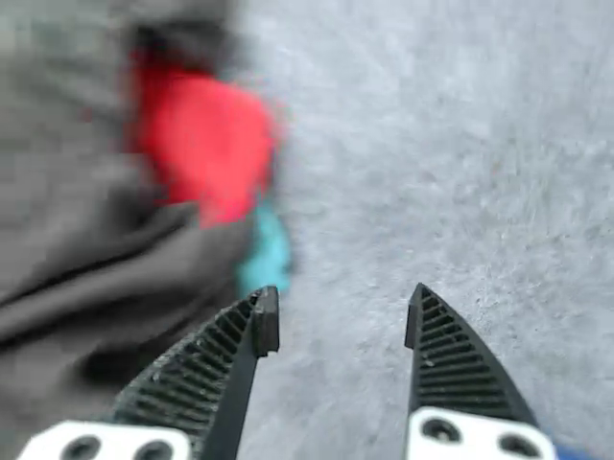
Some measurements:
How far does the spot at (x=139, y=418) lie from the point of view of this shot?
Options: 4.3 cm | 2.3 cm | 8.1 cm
8.1 cm

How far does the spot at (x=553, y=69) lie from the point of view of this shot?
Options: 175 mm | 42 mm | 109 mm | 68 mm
175 mm

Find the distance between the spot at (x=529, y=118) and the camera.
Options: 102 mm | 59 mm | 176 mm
176 mm

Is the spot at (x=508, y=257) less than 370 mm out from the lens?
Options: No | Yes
Yes

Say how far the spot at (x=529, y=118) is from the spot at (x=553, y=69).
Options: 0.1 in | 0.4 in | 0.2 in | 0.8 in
0.8 in

